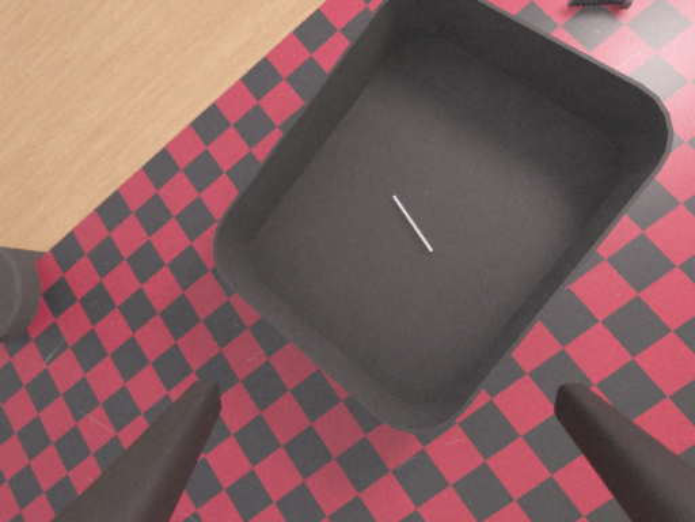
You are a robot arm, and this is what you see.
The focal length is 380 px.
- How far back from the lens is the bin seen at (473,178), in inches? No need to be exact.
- 11 in or so.
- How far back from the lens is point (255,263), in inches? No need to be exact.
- 12 in or so.
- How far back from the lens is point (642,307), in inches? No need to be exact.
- 10 in or so.
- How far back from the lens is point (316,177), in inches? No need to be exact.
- 12 in or so.
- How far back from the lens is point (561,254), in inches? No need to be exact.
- 10 in or so.
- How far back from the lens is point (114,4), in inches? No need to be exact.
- 45 in or so.
